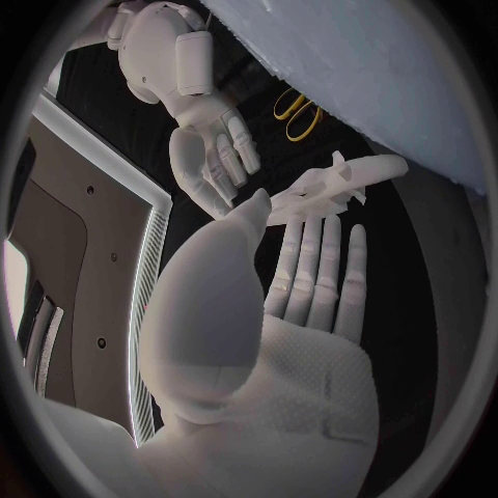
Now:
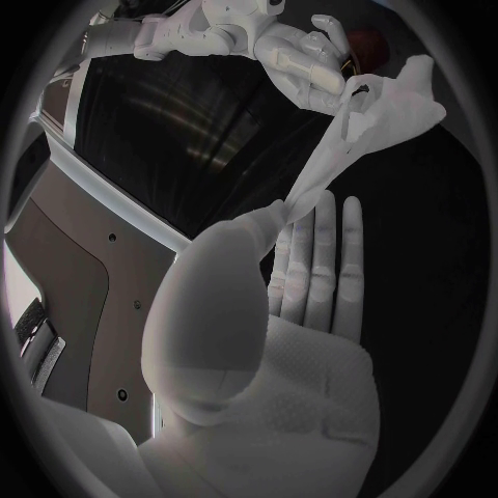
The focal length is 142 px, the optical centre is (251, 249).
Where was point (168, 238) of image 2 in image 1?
[145, 189]
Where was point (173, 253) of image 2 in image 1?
[149, 206]
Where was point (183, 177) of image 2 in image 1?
[164, 131]
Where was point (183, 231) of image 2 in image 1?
[160, 184]
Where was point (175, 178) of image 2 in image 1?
[156, 131]
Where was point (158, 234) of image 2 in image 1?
[135, 186]
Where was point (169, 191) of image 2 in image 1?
[149, 143]
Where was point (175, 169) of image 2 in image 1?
[157, 122]
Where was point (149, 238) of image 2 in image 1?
[127, 189]
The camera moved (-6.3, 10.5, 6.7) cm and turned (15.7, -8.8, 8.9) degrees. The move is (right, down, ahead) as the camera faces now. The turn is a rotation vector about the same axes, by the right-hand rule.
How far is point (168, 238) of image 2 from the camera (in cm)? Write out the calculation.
In image 1: (145, 189)
Lens distortion: too large to triangulate
Depth ≈ 124.4 cm
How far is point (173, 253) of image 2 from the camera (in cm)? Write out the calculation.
In image 1: (149, 206)
Lens distortion: too large to triangulate
Depth ≈ 123.4 cm
